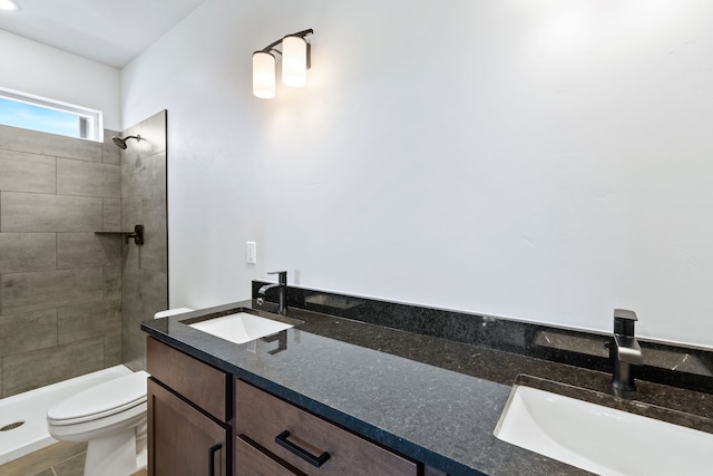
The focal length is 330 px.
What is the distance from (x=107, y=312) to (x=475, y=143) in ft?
10.3

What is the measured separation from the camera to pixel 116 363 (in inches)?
111

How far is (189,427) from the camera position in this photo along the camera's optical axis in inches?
40.9

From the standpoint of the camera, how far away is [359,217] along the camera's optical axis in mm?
1305

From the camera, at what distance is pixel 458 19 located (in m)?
1.06

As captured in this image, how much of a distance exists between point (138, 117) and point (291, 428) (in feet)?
9.22

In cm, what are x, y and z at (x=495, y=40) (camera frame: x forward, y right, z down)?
(99, 42, -60)

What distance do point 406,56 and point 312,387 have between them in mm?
1110

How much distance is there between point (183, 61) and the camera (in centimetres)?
216

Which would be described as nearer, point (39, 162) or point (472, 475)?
point (472, 475)

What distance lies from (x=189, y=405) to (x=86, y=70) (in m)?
2.99

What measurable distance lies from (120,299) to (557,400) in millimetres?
3247

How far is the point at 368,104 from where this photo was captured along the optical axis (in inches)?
49.9

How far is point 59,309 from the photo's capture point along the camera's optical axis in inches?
98.6

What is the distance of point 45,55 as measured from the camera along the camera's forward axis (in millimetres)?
2434

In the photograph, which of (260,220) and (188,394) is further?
(260,220)

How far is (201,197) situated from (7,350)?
1.83m

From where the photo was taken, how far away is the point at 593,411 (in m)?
0.67

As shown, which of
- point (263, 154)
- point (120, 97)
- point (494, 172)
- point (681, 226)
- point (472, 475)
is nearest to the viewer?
point (472, 475)

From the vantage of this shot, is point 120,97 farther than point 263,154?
Yes

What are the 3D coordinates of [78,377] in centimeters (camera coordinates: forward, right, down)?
(260, -221, 111)

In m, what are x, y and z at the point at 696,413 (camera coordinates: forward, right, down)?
(0.65, 0.67, 0.35)

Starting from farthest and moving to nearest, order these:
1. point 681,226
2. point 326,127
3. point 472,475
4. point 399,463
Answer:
point 326,127, point 681,226, point 399,463, point 472,475
